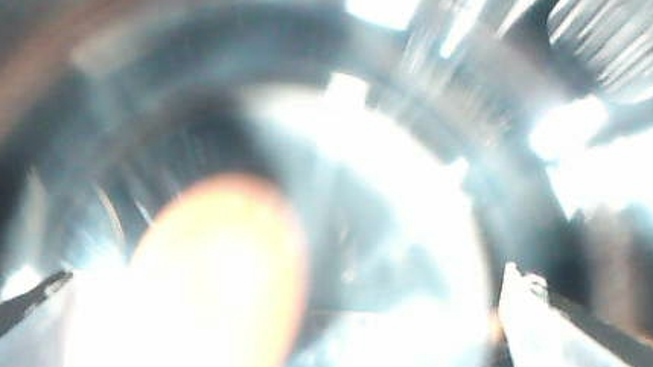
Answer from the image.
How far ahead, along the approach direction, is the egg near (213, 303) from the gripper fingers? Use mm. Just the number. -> 80
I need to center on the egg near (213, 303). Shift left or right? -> left
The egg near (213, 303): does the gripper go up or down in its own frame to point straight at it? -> down
